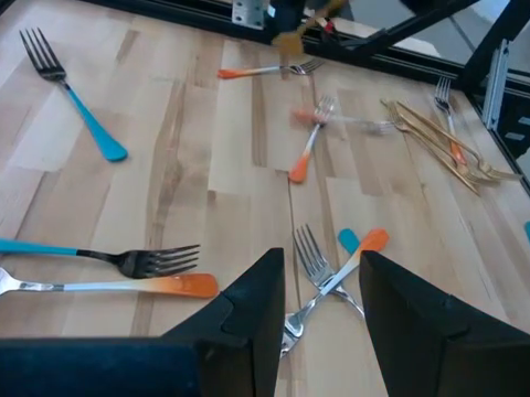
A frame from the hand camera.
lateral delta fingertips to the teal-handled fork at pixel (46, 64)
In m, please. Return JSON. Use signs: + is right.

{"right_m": -0.286}

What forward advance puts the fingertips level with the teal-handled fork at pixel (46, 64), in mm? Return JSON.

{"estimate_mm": 329}

